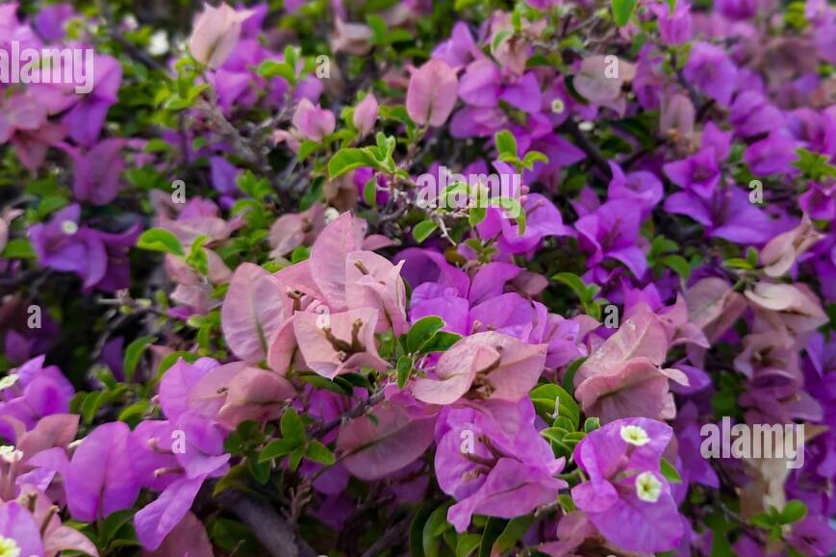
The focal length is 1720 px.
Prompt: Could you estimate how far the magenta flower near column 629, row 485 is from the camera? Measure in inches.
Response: ~23.3 in.

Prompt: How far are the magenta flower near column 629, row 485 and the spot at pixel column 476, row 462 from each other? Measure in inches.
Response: ~2.2 in.

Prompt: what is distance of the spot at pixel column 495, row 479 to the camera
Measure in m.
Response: ~0.600 m.

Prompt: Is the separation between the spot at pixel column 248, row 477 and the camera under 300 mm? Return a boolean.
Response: False

